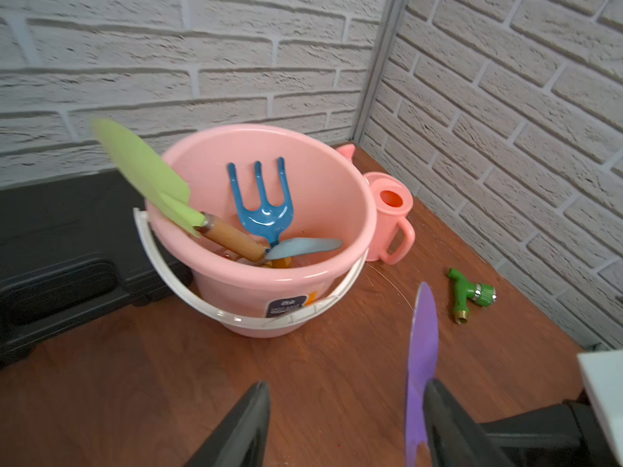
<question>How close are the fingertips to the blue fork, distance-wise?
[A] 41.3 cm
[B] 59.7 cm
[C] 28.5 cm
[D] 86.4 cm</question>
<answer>[C] 28.5 cm</answer>
